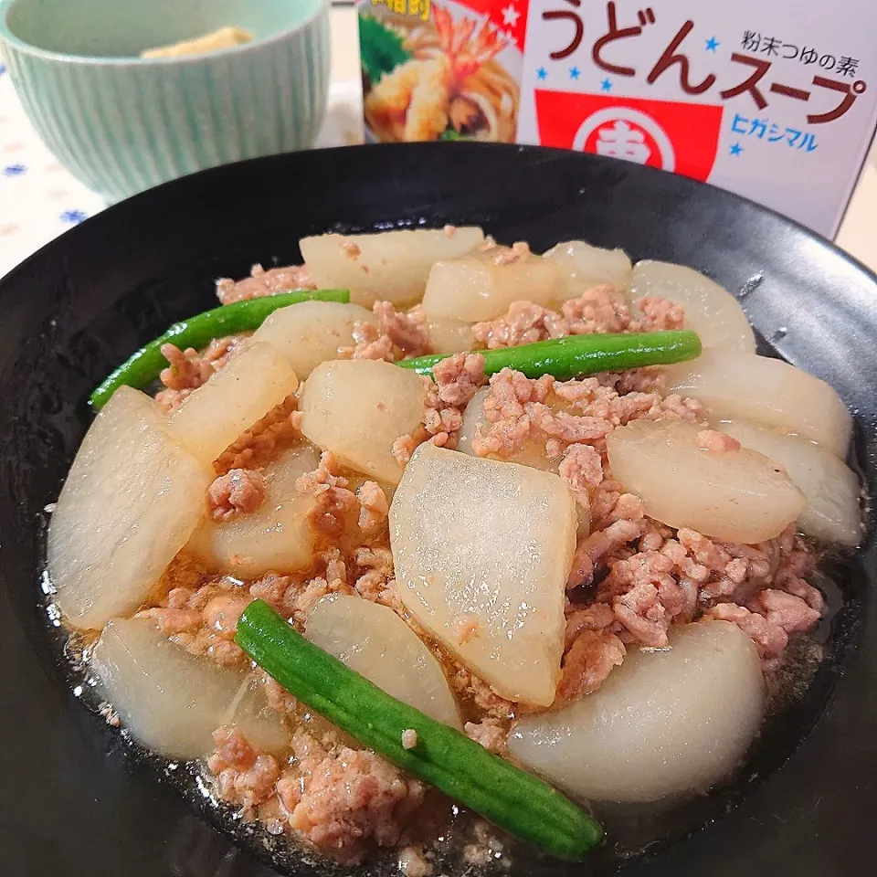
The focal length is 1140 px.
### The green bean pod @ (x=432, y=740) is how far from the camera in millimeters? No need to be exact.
Roughly 180 mm

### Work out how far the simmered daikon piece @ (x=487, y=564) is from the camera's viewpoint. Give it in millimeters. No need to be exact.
Roughly 190 mm

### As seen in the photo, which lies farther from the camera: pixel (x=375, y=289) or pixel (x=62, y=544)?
Pixel (x=375, y=289)

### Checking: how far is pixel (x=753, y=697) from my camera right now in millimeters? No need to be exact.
Roughly 190 mm

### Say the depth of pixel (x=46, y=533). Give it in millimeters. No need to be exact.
Roughly 213 mm

